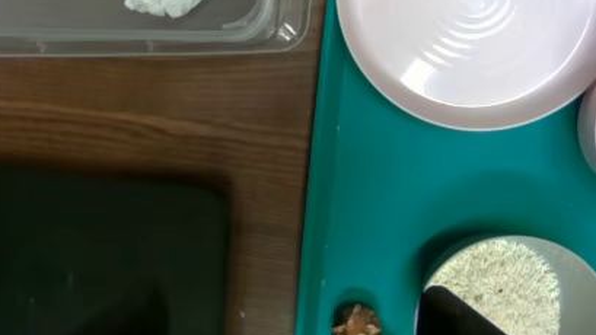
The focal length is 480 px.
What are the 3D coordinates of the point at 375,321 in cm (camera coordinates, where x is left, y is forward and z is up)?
(-5.6, 34.8, -11.0)

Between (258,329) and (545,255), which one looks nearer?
(545,255)

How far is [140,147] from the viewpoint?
0.36 meters

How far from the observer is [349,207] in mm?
346

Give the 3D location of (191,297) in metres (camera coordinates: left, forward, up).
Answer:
(0.081, 0.368, -0.099)

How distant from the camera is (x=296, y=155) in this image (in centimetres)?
34.6

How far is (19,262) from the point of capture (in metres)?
0.38

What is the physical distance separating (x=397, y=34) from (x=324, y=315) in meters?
0.21

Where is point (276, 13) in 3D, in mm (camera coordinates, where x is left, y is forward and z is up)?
(16, 330, 109)

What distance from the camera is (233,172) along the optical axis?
13.87 inches

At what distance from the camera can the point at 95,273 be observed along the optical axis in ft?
1.22

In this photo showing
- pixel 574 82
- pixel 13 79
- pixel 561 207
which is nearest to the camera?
pixel 574 82

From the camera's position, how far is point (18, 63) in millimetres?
354

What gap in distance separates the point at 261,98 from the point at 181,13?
0.263ft

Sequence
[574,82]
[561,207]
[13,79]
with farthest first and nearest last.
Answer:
[13,79] > [561,207] > [574,82]

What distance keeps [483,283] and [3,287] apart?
14.42 inches

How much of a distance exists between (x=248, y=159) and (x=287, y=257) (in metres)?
0.08

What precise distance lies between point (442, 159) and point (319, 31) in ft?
0.41

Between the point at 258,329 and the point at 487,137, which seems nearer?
the point at 487,137

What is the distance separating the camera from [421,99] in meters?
0.32

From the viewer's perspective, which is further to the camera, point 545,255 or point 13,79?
point 13,79

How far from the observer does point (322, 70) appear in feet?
1.07

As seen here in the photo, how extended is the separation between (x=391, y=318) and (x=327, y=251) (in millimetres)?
68
